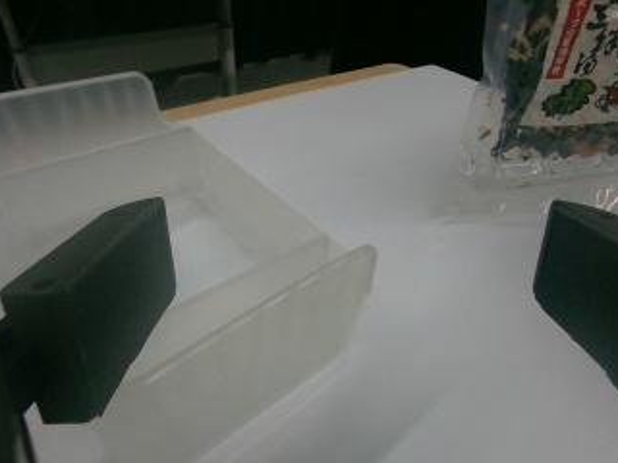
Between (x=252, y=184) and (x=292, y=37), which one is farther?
(x=292, y=37)

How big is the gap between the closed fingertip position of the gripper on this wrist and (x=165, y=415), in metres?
0.091

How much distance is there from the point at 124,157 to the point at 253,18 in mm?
2183

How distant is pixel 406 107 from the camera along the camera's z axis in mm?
518

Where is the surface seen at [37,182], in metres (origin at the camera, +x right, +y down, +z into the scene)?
(-0.163, -0.030, 0.257)

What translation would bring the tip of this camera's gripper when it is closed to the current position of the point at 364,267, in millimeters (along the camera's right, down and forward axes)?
(8, 9, 66)

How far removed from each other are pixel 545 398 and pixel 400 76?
0.509 m

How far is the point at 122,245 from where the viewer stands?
7.9 cm

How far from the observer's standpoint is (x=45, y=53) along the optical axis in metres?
1.433

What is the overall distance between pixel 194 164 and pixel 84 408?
274mm

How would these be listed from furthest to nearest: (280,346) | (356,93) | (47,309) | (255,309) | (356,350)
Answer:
(356,93) → (356,350) → (280,346) → (255,309) → (47,309)

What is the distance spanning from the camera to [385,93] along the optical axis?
0.553m

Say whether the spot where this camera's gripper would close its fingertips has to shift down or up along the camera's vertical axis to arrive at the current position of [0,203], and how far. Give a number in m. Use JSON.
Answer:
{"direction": "up", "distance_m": 0.023}

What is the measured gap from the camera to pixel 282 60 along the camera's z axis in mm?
2460

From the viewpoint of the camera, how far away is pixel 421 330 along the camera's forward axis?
252 millimetres

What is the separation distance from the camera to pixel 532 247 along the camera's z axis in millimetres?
321

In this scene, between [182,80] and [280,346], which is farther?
[182,80]

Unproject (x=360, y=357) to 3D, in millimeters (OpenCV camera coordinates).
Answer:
(29, 72, 235)

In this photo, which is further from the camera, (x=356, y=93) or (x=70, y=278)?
(x=356, y=93)

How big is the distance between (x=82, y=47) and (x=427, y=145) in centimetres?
151.0

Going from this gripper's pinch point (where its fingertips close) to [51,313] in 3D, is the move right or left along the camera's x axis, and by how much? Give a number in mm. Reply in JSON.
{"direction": "left", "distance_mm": 54}

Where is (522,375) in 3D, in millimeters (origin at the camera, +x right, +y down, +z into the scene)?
(121, 82, 232)

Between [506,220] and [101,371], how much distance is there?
1.122 ft

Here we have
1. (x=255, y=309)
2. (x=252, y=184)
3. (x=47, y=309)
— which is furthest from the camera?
(x=252, y=184)

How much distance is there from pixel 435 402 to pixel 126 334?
7.21 inches

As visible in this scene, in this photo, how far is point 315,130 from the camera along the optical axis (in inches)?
17.83

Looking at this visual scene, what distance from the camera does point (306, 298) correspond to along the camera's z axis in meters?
0.159
